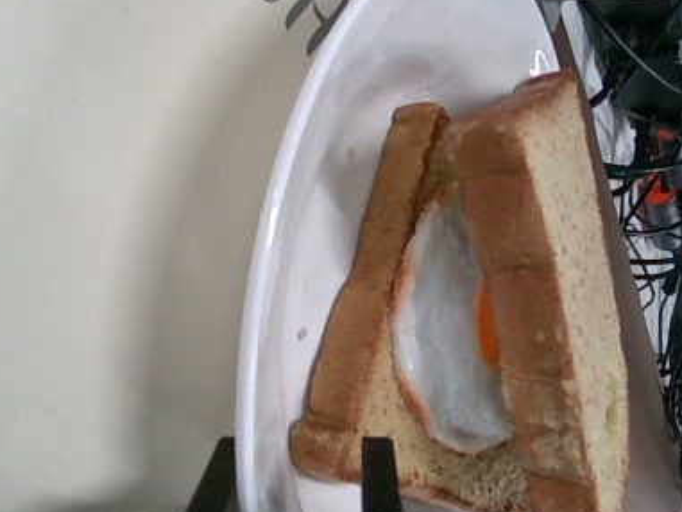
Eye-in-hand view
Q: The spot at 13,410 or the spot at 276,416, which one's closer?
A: The spot at 13,410.
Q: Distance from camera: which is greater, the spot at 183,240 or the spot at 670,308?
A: The spot at 670,308.
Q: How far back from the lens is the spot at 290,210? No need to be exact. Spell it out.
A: Six inches.
